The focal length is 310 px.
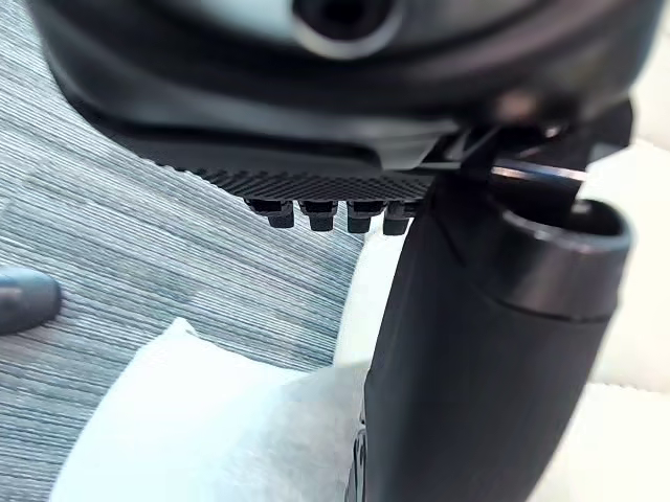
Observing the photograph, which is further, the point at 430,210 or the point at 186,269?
the point at 186,269

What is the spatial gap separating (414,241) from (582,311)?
30 millimetres

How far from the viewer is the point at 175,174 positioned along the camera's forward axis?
1.657 ft

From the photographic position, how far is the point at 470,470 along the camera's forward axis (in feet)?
0.19

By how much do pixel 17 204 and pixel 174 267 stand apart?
20.4 centimetres

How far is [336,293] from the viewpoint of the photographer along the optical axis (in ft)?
1.95

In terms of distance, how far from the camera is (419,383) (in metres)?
0.06

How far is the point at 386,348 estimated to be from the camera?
7.0 centimetres

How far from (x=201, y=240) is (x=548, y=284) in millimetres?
533

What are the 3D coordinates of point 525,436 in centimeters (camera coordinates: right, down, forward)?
(3.1, 2.9, 5.4)

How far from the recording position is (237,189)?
0.08 m

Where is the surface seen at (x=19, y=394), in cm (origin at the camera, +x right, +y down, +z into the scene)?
(-39.1, 15.1, 36.0)

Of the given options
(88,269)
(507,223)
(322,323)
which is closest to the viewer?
(507,223)

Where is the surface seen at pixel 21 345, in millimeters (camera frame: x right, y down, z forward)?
(-399, 95, 372)

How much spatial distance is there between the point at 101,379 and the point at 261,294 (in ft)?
0.78

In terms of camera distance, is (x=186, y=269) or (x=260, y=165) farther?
(x=186, y=269)

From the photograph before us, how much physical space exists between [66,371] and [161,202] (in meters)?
0.26

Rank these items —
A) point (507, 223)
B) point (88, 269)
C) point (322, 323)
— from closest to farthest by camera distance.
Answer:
point (507, 223)
point (88, 269)
point (322, 323)

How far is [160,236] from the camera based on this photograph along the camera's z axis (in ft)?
1.57

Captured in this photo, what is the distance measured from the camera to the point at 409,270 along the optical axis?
64 millimetres

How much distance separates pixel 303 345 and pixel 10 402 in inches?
14.61

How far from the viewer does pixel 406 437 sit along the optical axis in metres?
0.06

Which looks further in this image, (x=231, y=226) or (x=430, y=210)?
(x=231, y=226)
